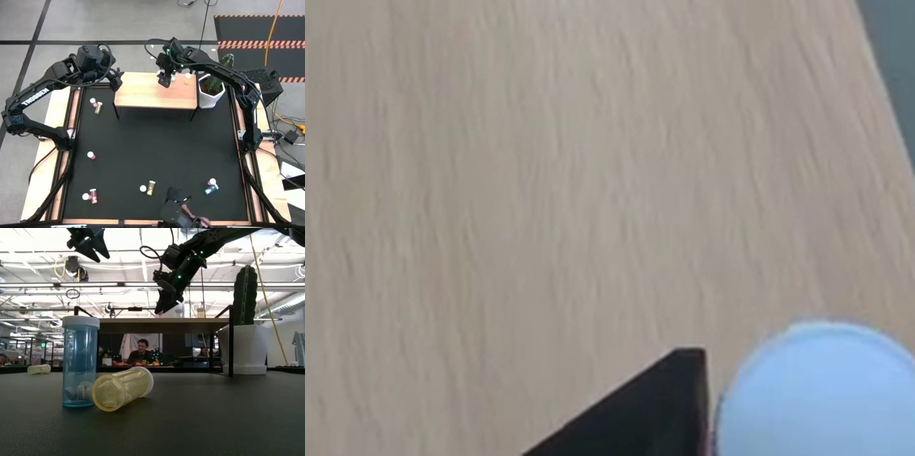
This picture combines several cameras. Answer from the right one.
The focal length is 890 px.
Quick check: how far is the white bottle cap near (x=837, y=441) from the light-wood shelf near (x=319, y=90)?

12.6 cm

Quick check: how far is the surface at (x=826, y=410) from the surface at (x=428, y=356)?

8.5 cm

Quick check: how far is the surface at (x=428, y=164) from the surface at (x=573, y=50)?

3.6 cm

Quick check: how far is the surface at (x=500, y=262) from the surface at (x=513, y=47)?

4.5 cm

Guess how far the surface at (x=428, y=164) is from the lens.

17.6 cm

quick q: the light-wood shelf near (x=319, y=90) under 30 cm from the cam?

yes

